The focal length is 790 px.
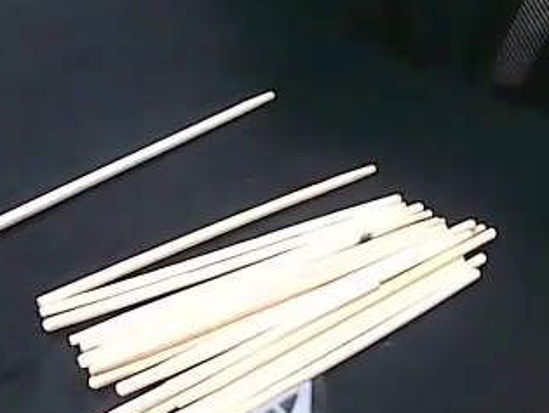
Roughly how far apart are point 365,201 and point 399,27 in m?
0.285

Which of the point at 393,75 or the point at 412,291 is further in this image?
the point at 393,75

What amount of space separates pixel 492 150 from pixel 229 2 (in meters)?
0.225

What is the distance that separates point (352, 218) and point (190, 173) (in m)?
0.094

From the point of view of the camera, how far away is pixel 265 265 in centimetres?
40.5

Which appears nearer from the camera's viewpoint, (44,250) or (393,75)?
(44,250)

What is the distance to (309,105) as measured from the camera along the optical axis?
516mm

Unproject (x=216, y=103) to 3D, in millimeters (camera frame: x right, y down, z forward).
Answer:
(-35, -63, 505)

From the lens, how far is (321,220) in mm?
436

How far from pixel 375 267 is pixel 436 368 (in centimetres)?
6.9

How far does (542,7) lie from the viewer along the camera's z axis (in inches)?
25.55

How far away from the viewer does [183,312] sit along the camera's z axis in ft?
1.238

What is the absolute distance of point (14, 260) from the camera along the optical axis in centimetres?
39.3

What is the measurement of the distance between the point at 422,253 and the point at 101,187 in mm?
175

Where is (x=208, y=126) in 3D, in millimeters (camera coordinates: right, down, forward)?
(-39, -47, 486)

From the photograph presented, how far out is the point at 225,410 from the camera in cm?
33.8

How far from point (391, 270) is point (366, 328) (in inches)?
1.71

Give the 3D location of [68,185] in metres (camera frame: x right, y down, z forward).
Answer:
(-0.106, -0.010, 0.434)

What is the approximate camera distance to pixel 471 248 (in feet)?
1.416

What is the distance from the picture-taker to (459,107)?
1.759 feet
